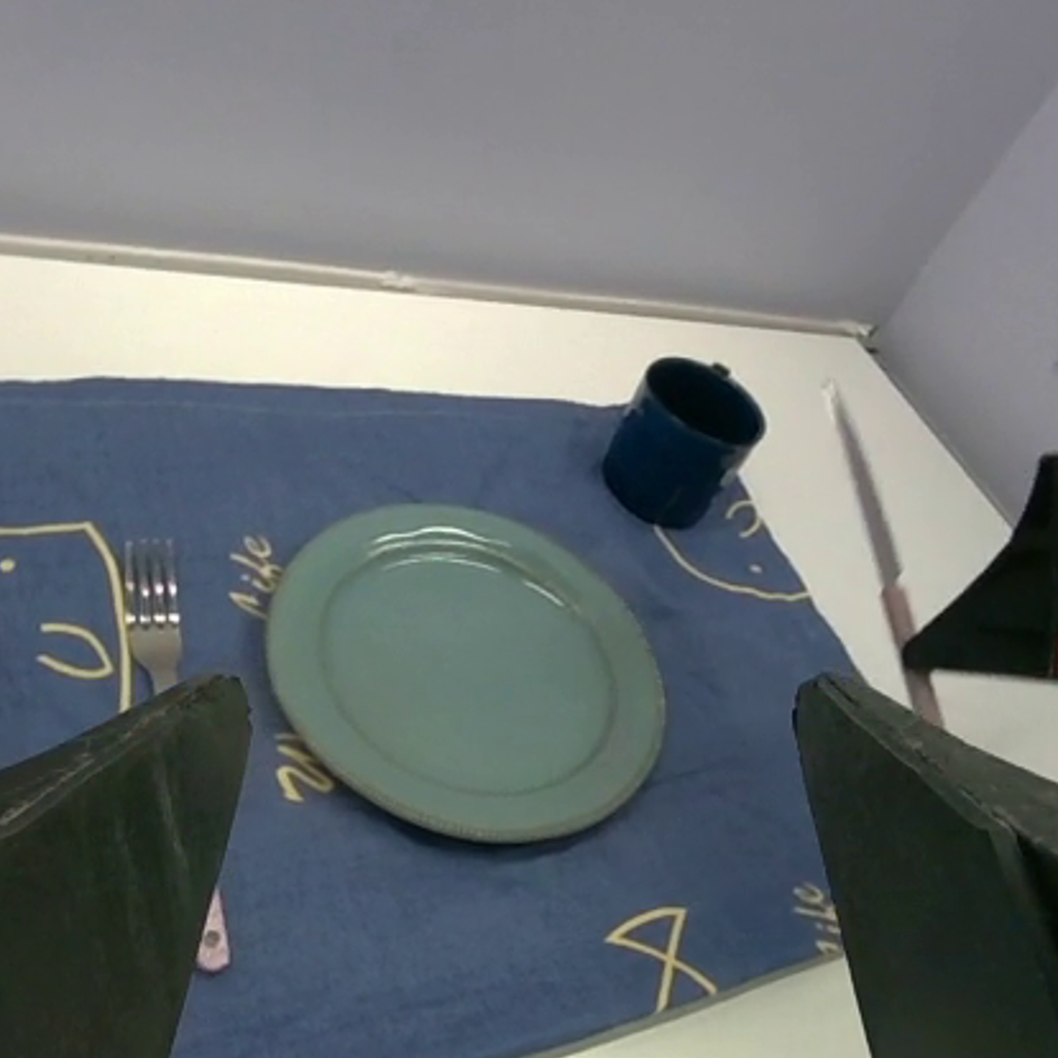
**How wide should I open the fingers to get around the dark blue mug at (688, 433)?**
About 8.3 cm, judging by the image.

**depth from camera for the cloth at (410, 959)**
I'd estimate 42.6 cm.

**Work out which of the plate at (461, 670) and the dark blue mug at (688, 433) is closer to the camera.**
The plate, by the look of it.

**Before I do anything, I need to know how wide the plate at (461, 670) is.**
21.5 cm, roughly.

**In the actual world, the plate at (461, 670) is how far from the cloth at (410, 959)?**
Best guess: 15.9 cm.

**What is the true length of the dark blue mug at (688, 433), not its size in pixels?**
It's 11.9 cm long.

